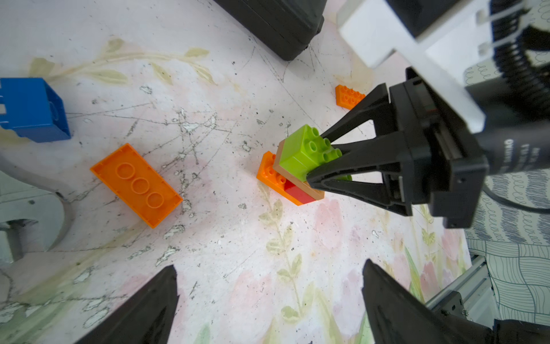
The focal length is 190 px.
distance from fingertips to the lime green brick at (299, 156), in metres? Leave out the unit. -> 0.090
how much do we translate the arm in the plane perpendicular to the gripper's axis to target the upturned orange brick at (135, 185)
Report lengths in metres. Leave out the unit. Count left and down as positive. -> [+0.111, -0.004]
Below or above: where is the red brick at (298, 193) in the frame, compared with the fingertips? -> above
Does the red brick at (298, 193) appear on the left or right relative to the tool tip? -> right
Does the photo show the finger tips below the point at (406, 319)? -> no
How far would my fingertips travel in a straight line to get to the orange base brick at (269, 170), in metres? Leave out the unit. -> 0.111
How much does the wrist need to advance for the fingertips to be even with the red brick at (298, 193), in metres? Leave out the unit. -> 0.108
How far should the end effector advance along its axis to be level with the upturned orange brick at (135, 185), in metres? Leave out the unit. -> 0.073
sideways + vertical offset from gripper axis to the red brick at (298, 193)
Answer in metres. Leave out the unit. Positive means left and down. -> [-0.028, +0.027]
